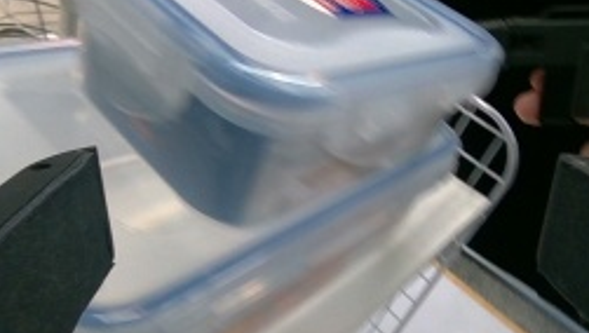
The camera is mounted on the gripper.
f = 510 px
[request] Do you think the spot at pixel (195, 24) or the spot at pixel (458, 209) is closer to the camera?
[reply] The spot at pixel (195, 24)
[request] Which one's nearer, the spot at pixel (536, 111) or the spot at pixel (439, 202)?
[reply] The spot at pixel (536, 111)
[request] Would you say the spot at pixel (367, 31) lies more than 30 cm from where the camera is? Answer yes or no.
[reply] No
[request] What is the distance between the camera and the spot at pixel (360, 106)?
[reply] Approx. 12.8 cm
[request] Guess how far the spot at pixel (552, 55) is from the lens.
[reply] Approx. 23.3 cm
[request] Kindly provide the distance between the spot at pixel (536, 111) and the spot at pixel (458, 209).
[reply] Approx. 9.1 cm
